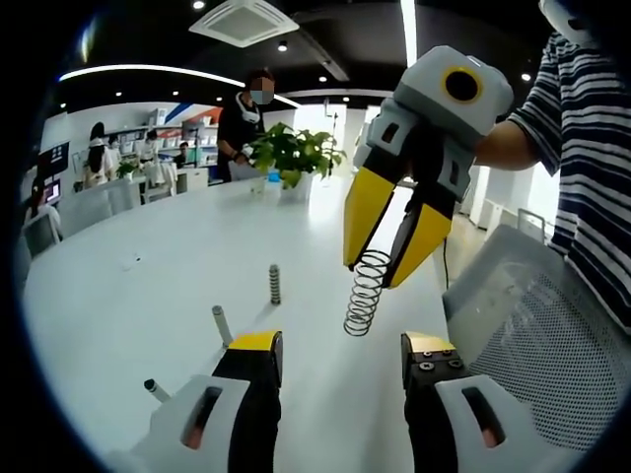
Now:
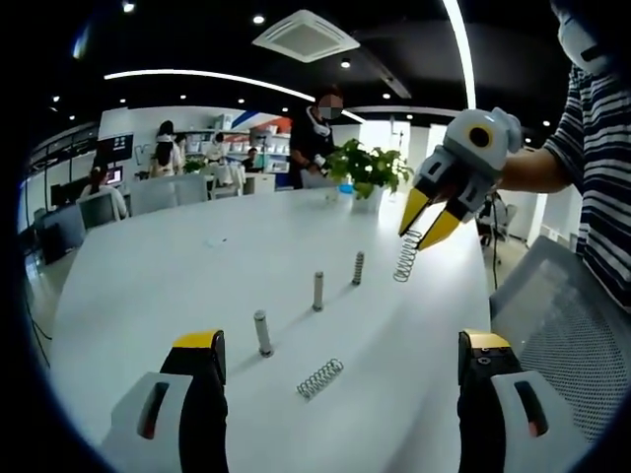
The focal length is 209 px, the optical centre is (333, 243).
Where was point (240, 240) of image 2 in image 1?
[154, 256]
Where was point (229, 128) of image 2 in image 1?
[162, 123]
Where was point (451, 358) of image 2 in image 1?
[402, 390]
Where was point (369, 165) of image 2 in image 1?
[296, 150]
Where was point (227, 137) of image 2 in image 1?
[160, 133]
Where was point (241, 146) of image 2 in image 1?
[174, 141]
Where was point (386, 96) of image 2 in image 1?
[323, 79]
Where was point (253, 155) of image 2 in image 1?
[184, 149]
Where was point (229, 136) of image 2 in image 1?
[162, 132]
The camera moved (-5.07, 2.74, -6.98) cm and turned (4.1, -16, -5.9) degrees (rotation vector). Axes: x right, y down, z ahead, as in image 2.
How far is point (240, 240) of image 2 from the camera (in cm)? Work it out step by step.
Same point in image 1: (154, 256)
Lens distortion: too large to triangulate
Depth ≈ 50.4 cm
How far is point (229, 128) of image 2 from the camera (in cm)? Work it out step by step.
Same point in image 1: (162, 123)
Lens distortion: too large to triangulate
Depth ≈ 402.9 cm
